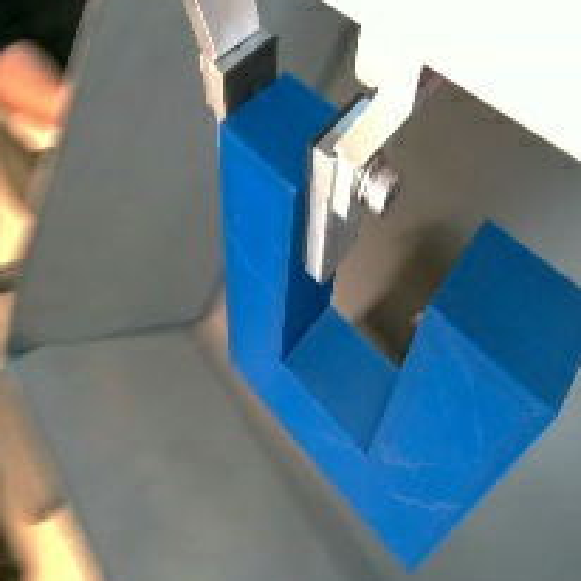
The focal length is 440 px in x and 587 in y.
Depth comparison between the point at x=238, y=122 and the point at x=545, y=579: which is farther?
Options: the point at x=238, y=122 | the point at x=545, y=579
the point at x=545, y=579
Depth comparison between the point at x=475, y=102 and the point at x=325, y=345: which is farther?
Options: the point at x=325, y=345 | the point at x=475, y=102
the point at x=475, y=102
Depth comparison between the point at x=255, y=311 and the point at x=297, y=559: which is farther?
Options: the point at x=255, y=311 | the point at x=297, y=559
the point at x=297, y=559
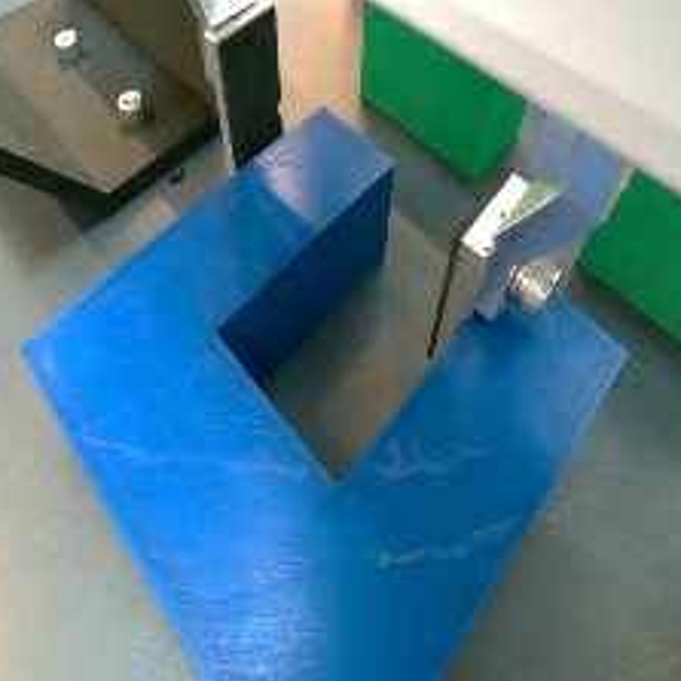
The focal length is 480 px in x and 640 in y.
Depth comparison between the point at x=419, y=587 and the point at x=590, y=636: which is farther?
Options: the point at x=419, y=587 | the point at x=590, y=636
the point at x=590, y=636
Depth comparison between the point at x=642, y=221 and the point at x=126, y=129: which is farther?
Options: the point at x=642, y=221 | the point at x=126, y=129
the point at x=126, y=129
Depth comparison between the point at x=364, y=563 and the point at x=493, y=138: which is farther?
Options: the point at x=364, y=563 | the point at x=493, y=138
the point at x=493, y=138
